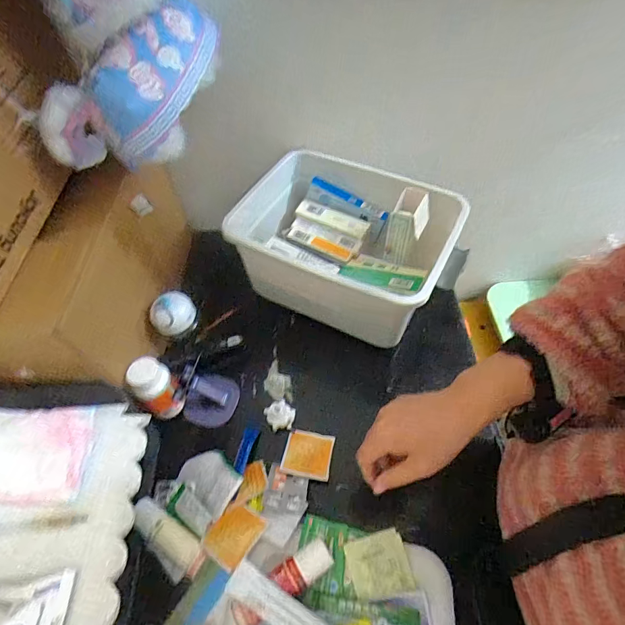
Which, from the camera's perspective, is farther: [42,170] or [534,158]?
[534,158]

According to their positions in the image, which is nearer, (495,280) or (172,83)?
(172,83)

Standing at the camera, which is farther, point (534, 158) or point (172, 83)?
point (534, 158)

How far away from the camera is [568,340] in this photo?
344mm

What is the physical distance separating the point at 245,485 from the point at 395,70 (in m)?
0.871

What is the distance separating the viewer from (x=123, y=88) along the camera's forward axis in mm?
453

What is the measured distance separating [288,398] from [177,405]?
169 millimetres

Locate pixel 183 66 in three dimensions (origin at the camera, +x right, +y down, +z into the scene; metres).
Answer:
(-0.154, -0.292, 0.473)

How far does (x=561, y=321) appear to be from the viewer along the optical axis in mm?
353

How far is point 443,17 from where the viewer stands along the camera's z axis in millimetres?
683

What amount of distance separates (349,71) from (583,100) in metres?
0.469

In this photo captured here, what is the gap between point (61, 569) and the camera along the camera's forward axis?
38.1cm

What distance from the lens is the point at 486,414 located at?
0.373m

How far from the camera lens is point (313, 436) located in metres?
0.587

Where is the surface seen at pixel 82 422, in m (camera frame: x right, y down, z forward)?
(-0.260, 0.124, 0.448)

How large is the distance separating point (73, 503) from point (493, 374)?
0.444 m

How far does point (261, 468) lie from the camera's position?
1.824 feet

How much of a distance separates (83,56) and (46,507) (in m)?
0.510

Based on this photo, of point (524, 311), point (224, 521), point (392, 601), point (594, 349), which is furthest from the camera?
point (224, 521)

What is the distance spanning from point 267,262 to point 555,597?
49.7 cm

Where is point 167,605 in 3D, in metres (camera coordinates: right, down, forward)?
(-0.174, 0.352, 0.479)

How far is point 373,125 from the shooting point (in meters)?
1.094

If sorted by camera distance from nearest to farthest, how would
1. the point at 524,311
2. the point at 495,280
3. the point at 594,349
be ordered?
1. the point at 594,349
2. the point at 524,311
3. the point at 495,280
